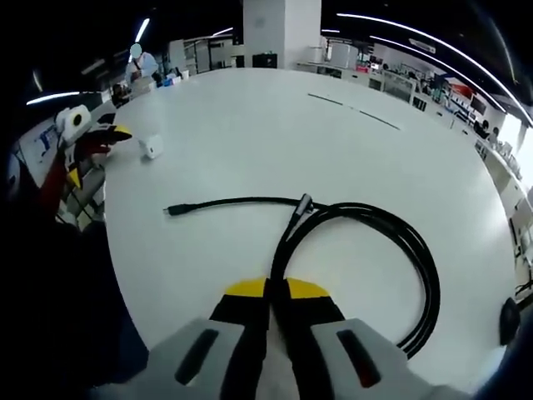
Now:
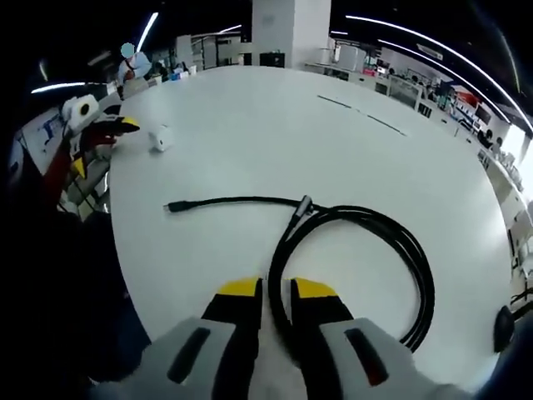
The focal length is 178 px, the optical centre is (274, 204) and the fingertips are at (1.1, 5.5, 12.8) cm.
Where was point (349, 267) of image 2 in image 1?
[349, 266]
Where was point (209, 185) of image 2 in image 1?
[205, 187]
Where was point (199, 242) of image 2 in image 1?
[196, 246]
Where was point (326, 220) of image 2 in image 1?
[326, 218]
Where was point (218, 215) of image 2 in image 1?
[216, 217]
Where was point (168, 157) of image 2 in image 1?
[161, 163]
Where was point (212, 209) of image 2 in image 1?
[211, 212]
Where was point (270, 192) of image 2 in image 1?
[268, 192]
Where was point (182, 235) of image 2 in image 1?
[180, 239]
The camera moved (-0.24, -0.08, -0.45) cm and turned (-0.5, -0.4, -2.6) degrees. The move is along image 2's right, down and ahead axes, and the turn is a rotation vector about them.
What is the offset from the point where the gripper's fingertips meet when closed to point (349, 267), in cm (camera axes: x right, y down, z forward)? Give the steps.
In image 1: (349, 266)
Lens distortion: too large to triangulate
Depth by eye ≈ 13.4 cm
Right of the camera ≈ 6.3 cm
Down from the camera ≈ 5.3 cm
Offset = (right, down, depth) - fingertips = (6.3, 5.3, 13.4) - (1.1, 5.5, 12.8) = (5.2, -0.2, 0.6) cm
Between the fingers? no
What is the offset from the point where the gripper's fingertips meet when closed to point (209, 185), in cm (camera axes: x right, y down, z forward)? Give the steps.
In image 1: (205, 187)
Lens distortion: small
Without the rotation = (205, 187) rotated by (0.5, 0.4, 2.6) degrees = (207, 182)
Disparity in y = 182 - 185 = -3 px, too small to triangulate
Depth by eye ≈ 19.5 cm
Right of the camera ≈ -7.6 cm
Down from the camera ≈ -2.3 cm
Offset = (right, down, depth) - fingertips = (-7.6, -2.3, 19.5) - (1.1, 5.5, 12.8) = (-8.7, -7.8, 6.7) cm
Between the fingers? no
